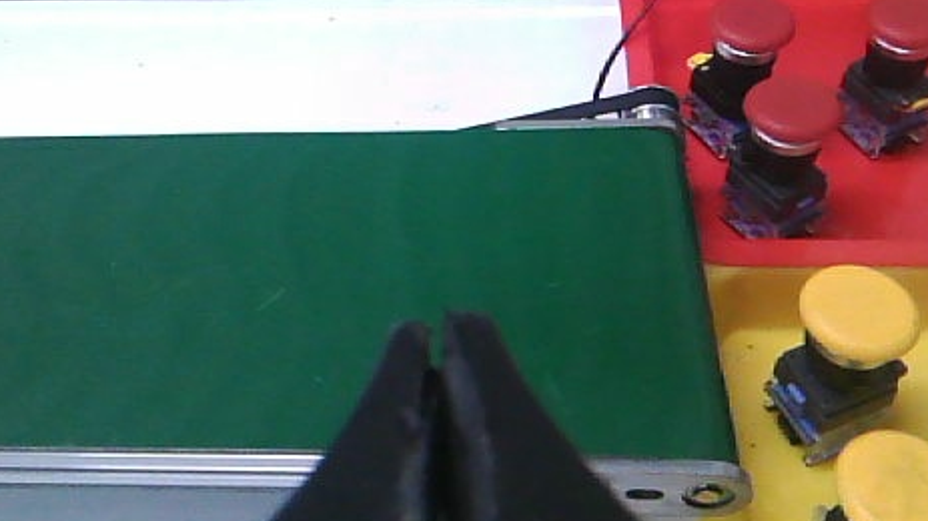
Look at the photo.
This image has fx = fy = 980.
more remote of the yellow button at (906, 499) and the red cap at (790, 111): The red cap.
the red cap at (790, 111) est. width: 0.034 m.
